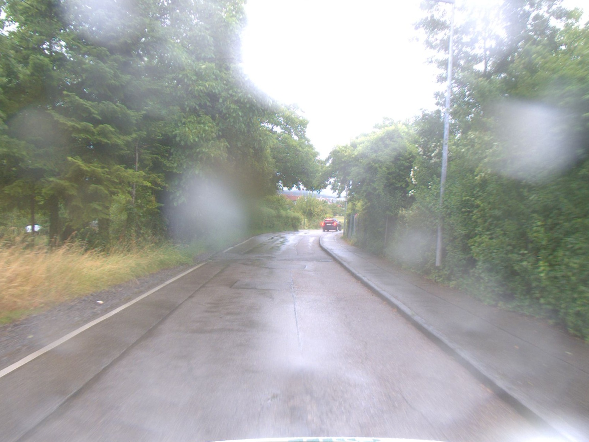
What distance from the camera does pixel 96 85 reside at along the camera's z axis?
1591 cm

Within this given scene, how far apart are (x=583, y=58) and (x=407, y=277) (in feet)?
31.8

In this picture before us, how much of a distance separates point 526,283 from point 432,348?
2.75 meters

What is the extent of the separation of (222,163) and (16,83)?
612 cm

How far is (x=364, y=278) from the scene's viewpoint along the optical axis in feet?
48.4

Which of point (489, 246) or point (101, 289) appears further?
point (101, 289)

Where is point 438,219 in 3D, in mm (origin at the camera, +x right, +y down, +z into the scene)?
(3568, -27, 14709)

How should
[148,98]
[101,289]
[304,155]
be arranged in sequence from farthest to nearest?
[304,155] → [148,98] → [101,289]

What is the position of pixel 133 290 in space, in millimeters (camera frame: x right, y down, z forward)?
(-3328, 1367, 12354)

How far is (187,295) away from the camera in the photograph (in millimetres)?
11754

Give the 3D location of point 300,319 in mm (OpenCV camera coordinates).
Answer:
(100, 1440, 9146)

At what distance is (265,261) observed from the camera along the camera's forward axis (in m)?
21.4

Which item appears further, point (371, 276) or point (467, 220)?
point (371, 276)

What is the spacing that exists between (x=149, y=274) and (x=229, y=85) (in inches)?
317

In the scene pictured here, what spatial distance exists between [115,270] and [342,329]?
599 cm

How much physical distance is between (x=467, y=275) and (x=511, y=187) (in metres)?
2.96

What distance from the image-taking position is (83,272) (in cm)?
1035

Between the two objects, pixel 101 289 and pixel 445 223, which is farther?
pixel 445 223

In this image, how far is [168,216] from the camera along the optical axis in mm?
20303

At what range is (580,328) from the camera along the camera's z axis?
7406 mm

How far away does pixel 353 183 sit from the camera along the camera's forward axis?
873 inches

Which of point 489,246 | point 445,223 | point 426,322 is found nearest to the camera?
point 426,322

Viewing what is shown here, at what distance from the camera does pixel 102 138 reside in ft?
51.9
